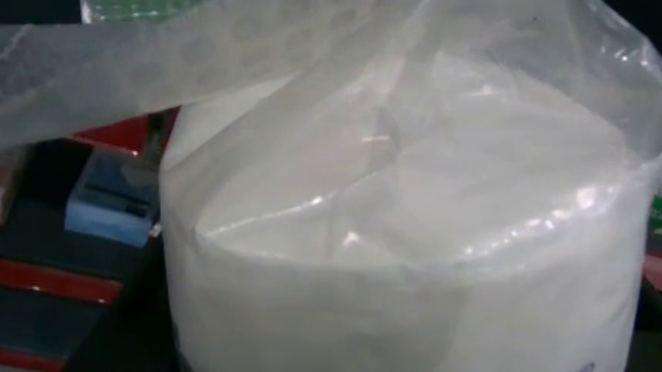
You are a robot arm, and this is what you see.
> Which of the two, the spot at (34,201) or the spot at (54,311), is further from the camera?
The spot at (54,311).
> Work out whether the spot at (0,261) or the spot at (31,363) is the more distant one.
The spot at (31,363).
> Based on this photo, what's the distance between the spot at (122,207) and the spot at (34,201), in cm? Roughly is fine.
13 centimeters.
